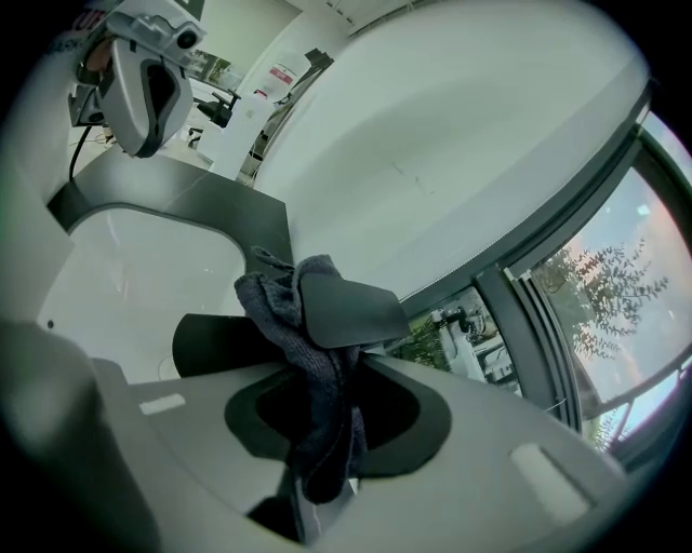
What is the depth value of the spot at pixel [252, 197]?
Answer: The spot at pixel [252, 197] sits about 35cm away.
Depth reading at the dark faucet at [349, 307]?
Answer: The dark faucet at [349, 307] sits about 11cm away.
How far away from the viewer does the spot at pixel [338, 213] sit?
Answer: Approximately 31cm.
